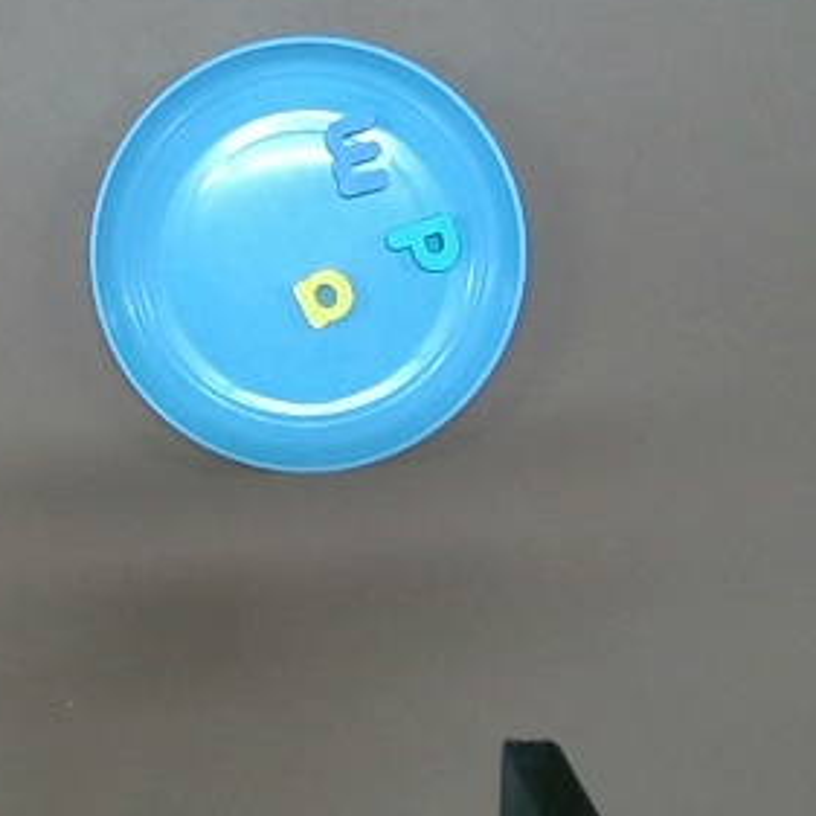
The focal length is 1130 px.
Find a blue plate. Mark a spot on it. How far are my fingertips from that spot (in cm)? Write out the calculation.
Where the fingertips would meet: at (173, 766), depth: about 16.4 cm
Blue plate: at (309, 219), depth: about 52.7 cm
Ahead = object depth - fingertip depth = 52.7 - 16.4 = 36.3 cm
Right of the fingertips: about 4.1 cm
Down from the fingertips: about -11.9 cm
Distance = sqrt(ahead^2 + right^2 + down^2) = sqrt(36.3^2 + 4.1^2 + (-11.9)^2) = 38.4 cm
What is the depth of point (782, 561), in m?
0.552
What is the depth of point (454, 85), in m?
0.525
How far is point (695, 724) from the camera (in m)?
0.562
